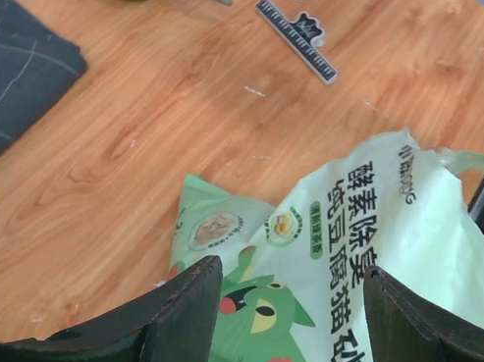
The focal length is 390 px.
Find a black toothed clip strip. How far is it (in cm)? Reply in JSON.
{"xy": [295, 28], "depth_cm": 49.3}
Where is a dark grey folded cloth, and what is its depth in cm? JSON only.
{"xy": [12, 71], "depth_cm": 39.1}
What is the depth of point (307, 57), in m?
0.489
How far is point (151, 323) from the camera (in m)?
0.083
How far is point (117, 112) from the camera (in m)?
0.424
